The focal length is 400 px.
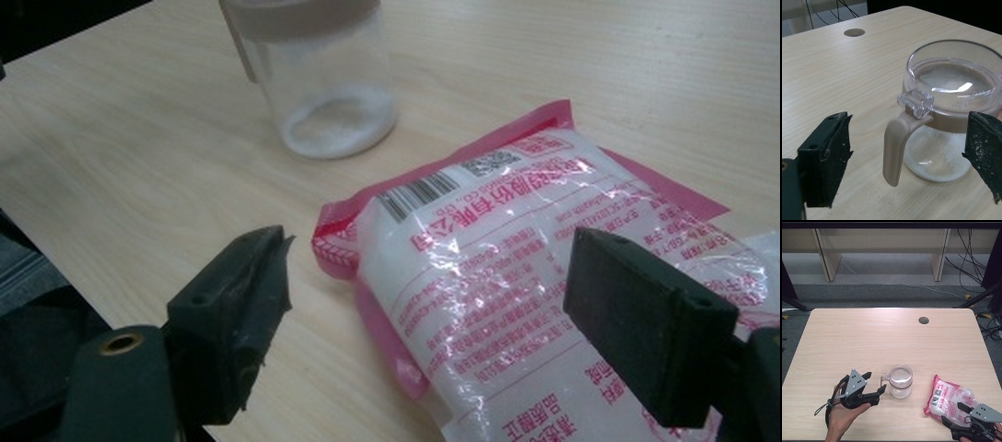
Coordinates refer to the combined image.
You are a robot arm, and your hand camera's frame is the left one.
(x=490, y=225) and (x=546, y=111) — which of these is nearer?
(x=490, y=225)

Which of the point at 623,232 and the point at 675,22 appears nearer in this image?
the point at 623,232

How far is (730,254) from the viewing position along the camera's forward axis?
13.4cm

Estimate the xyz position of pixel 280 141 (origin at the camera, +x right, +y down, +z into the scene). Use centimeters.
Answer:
(-7.1, -5.4, 26.5)

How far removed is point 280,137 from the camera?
262mm

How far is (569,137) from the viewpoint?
6.85 inches

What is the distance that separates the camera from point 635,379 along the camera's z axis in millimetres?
73

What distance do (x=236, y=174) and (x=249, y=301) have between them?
191 millimetres

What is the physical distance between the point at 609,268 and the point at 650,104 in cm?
21.2

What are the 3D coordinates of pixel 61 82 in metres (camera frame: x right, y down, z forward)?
(-0.315, -0.135, 0.382)

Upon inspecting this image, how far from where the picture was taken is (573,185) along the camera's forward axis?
0.494ft

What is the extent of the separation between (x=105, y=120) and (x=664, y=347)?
0.386 metres

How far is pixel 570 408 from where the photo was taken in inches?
4.29

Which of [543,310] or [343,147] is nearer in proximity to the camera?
[543,310]

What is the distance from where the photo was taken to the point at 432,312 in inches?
4.88

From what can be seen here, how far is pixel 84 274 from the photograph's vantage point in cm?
20.9

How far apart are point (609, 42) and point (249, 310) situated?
1.070ft
